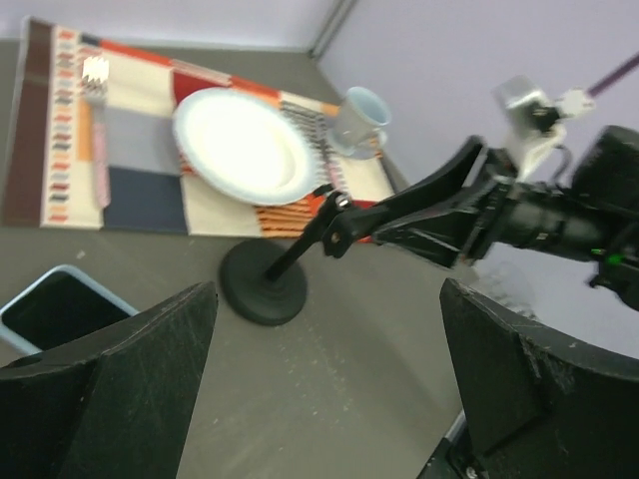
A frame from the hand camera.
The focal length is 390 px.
[request] depth check: point x=505, y=147 vs point x=303, y=259, which is farther
(a) point x=303, y=259 (b) point x=505, y=147
[reply] a
[request] What's the range from the camera to point x=242, y=443?
(a) 159.1 centimetres (b) 18.1 centimetres (c) 37.4 centimetres (d) 77.2 centimetres
[reply] c
[request] How far is point x=59, y=261 from me, looking through this camera?
(a) 7.8 centimetres (b) 37.1 centimetres (c) 17.0 centimetres
[reply] b
[request] At what distance from the camera does point x=18, y=290 appear?
(a) 34.1 centimetres (b) 24.1 centimetres
[reply] a
